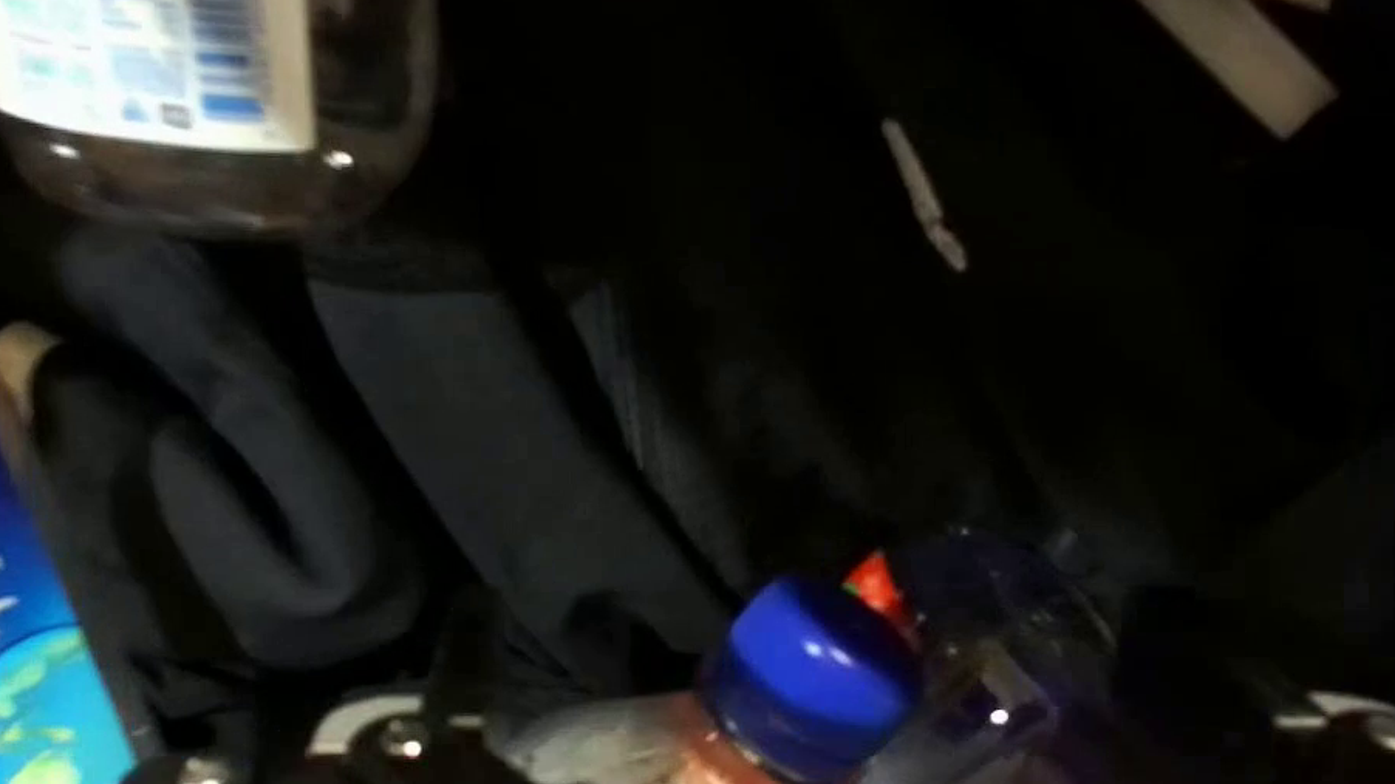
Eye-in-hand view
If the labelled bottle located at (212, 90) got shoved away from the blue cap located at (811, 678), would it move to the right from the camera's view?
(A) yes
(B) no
B
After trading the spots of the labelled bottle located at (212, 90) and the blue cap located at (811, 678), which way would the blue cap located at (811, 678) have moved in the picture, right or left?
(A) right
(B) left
B
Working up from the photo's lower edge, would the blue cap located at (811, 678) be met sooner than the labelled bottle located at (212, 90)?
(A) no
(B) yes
B
